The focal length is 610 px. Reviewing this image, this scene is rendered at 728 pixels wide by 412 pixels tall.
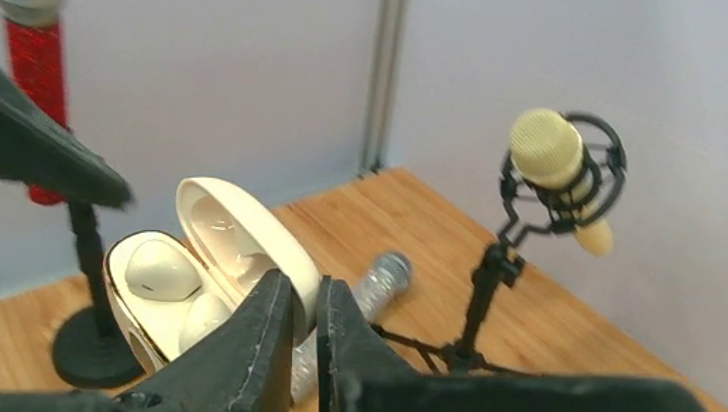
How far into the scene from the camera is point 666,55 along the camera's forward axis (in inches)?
23.19

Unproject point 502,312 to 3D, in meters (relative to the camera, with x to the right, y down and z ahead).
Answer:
(0.161, 0.125, 0.715)

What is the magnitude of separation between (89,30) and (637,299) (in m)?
0.661

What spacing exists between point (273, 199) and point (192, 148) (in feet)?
0.555

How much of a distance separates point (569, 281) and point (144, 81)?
0.562 meters

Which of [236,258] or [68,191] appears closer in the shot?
[236,258]

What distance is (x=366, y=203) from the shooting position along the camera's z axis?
86.2 cm

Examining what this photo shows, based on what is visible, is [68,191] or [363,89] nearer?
[68,191]

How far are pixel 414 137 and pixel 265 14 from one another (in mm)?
288

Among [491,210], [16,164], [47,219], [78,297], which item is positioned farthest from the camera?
[491,210]

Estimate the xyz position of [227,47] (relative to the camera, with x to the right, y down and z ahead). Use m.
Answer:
(-0.166, -0.192, 0.729)

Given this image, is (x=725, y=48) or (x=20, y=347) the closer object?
(x=725, y=48)

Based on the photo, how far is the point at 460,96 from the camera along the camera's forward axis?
0.811 metres

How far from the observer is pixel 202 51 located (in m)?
0.711

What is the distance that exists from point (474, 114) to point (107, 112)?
1.485 ft

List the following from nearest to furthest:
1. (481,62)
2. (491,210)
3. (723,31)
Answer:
(723,31) → (481,62) → (491,210)

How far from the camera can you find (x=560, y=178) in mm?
443

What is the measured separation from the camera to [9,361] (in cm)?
57.4

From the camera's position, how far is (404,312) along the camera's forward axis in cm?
69.5

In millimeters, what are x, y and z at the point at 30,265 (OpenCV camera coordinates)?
(-408, 73, 715)

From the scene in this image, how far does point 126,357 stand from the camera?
1.892 ft

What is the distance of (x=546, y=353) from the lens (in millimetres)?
670

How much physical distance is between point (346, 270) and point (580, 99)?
12.97 inches
